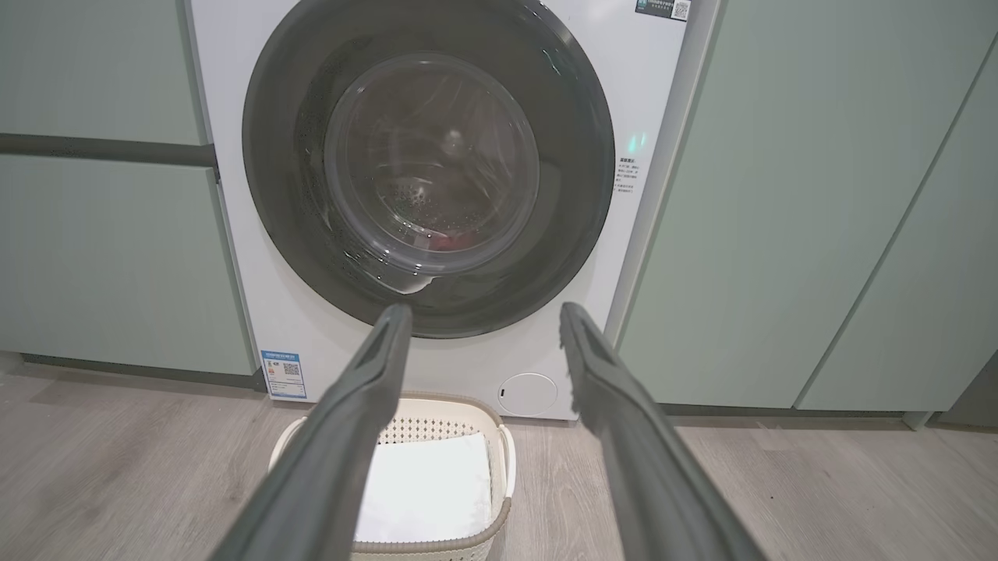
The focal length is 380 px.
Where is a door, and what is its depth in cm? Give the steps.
Pixel: (578, 180)
Opposite edges: (246, 169), (614, 169)
Apparent size = 614 - 246 = 368 px
Physical size: about 48.9 cm
Distance = focal length * physical size / apparent size = 380 * 48.9 / 368 = 50.5 cm
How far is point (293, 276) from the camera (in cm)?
61.2
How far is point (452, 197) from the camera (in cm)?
58.2
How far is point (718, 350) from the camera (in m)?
0.702
